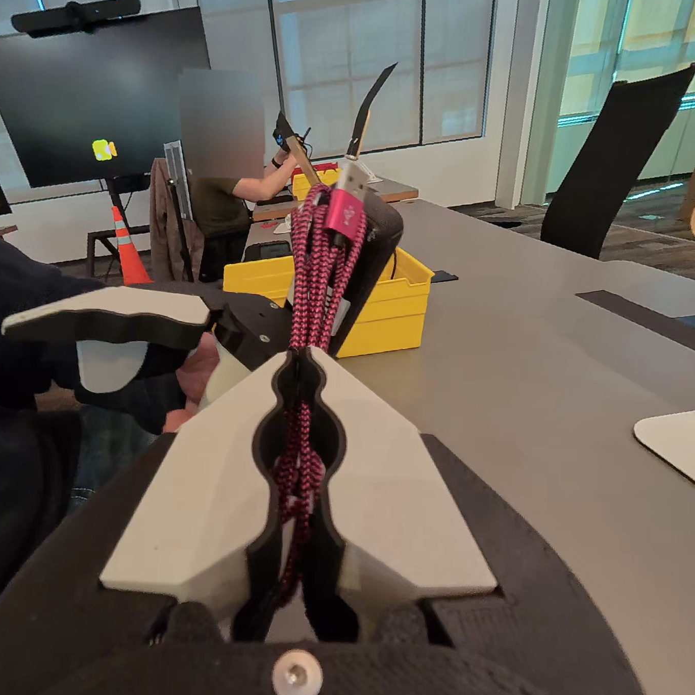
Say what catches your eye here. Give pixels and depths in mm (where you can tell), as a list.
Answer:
- yellow bin (383, 298)
- grey table (548, 410): 438 mm
- bundled pink-and-black braided usb cable (309, 288)

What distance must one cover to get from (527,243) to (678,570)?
3.015ft

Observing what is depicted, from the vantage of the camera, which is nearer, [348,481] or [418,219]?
[348,481]

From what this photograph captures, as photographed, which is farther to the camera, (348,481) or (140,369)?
(140,369)

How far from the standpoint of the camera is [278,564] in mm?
74

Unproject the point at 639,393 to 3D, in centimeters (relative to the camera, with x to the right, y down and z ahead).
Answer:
(29.1, 5.1, 45.9)

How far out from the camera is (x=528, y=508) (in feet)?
1.05

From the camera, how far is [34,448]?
30.8 cm

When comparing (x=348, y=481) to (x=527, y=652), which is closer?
(x=527, y=652)

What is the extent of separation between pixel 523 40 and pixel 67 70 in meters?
4.23

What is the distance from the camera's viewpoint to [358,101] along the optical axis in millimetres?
4877

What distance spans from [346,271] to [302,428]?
67 mm

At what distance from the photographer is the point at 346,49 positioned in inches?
184.31

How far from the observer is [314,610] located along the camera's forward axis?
0.24 m

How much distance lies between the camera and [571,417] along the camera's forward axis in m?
0.43

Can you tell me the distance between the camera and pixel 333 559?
0.219ft

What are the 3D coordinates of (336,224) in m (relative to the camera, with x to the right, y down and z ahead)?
(-0.006, -0.046, 0.165)

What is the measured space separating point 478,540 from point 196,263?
2400 millimetres
